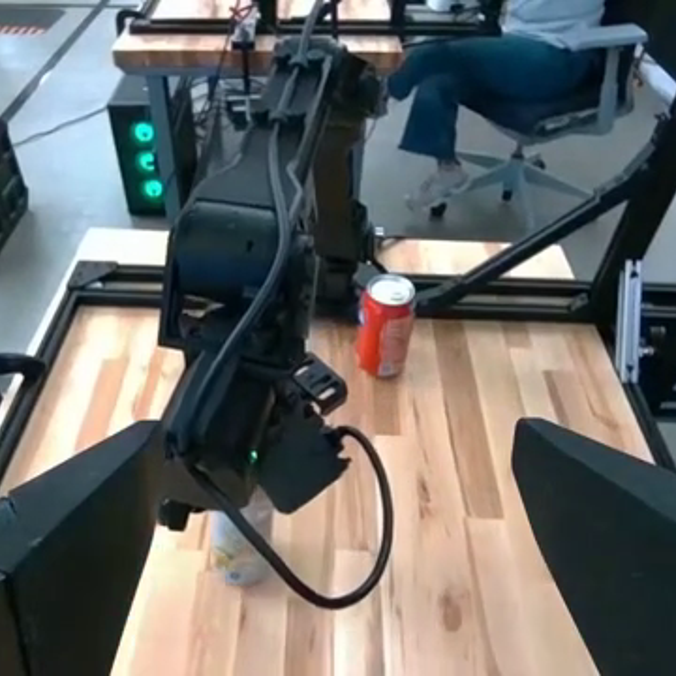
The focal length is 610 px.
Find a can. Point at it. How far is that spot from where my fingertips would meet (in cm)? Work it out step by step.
Where the fingertips would meet: pixel (345, 449), depth: about 11.0 cm
Can: pixel (387, 299), depth: about 69.5 cm
Ahead = object depth - fingertip depth = 69.5 - 11.0 = 58.5 cm
Right of the fingertips: about 10.2 cm
Down from the fingertips: about -6.9 cm
Straight-line distance = sqrt(ahead^2 + right^2 + down^2) = sqrt(58.5^2 + 10.2^2 + (-6.9)^2) = 59.8 cm
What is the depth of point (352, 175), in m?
0.63
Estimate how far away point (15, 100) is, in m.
3.40
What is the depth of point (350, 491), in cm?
65.7
